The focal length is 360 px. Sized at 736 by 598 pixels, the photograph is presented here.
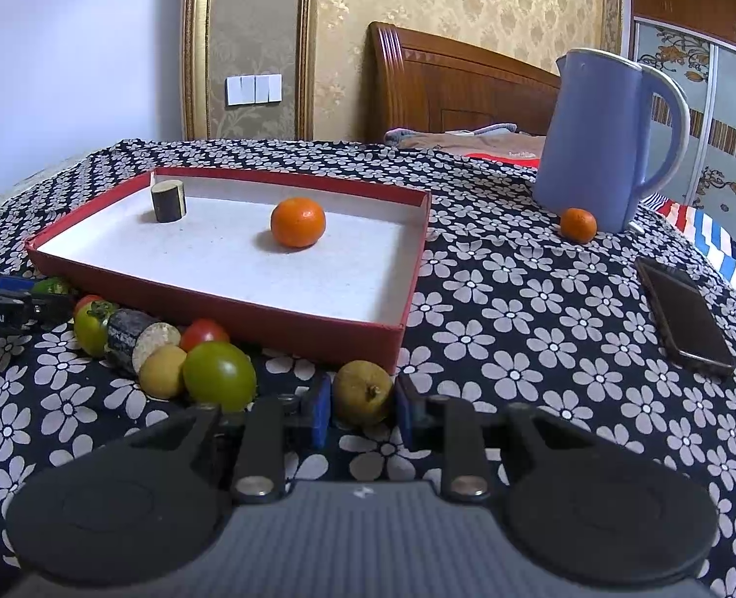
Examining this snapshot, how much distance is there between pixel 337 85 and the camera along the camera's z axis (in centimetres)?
110.1

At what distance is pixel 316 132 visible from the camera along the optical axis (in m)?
1.149

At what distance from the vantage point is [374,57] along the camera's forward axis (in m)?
1.096

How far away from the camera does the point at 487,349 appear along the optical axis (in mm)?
203

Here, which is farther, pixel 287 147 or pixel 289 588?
pixel 287 147

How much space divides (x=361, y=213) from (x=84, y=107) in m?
1.023

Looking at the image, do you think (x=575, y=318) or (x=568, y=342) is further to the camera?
(x=575, y=318)

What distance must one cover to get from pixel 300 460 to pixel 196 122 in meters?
1.046

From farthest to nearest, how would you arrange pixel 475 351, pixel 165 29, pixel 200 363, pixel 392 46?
pixel 392 46 > pixel 165 29 > pixel 475 351 > pixel 200 363

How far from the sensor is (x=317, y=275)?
0.254 meters

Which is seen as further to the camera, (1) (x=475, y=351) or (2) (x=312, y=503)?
(1) (x=475, y=351)

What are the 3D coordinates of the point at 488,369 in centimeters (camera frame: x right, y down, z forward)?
(6.6, 3.9, 19.0)

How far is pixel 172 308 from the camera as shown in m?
0.189

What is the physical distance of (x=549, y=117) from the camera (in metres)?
1.623

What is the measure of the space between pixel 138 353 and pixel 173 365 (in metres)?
0.021

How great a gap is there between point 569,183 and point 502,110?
1.299 meters

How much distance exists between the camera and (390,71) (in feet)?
3.516

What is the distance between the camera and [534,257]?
29.9 cm

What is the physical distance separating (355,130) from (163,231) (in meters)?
1.087

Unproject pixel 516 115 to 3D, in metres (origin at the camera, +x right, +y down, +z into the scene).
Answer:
(0.709, -0.869, 1.478)

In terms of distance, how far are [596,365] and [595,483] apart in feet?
0.580

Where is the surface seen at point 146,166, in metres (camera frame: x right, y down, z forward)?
(-0.382, -0.229, 0.517)

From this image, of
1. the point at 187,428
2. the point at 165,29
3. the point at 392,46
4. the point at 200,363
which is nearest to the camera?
the point at 187,428
